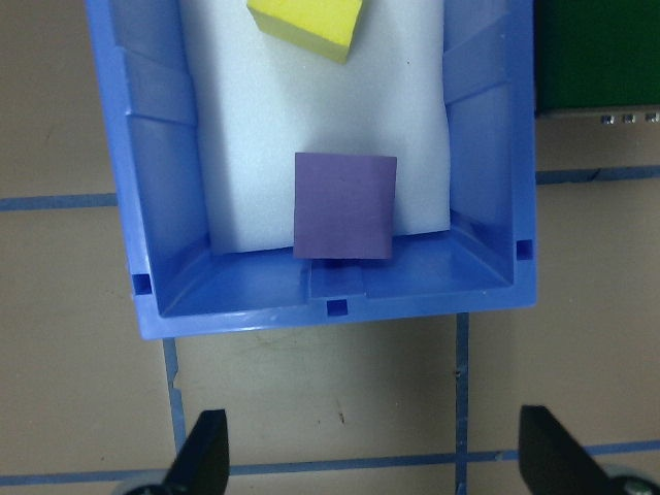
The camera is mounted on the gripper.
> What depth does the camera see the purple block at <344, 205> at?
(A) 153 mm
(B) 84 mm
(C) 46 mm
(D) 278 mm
D
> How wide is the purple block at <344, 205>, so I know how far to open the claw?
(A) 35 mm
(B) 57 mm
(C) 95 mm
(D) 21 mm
B
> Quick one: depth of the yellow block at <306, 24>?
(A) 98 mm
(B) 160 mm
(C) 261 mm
C
